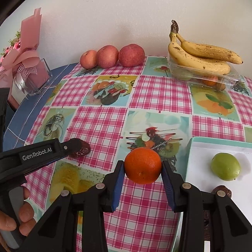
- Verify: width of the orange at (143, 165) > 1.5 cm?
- Yes.
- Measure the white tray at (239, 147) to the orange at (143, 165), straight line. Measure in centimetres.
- Roughly 17.9 cm.
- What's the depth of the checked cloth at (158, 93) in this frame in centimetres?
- Roughly 24.3 cm.
